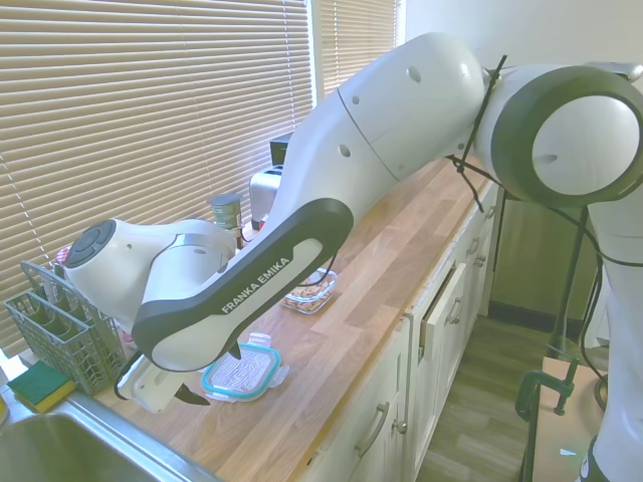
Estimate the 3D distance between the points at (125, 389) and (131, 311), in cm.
12.5
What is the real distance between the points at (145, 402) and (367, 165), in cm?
43.2
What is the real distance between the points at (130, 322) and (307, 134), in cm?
31.7
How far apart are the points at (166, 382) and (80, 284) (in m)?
0.200
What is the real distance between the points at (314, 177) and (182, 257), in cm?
18.0
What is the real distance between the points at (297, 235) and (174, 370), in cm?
19.4
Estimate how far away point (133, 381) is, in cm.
50.9
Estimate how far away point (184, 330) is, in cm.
37.1
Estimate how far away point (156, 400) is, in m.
0.543
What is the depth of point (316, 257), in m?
0.361
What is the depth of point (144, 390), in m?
0.521
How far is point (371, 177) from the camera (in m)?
0.351
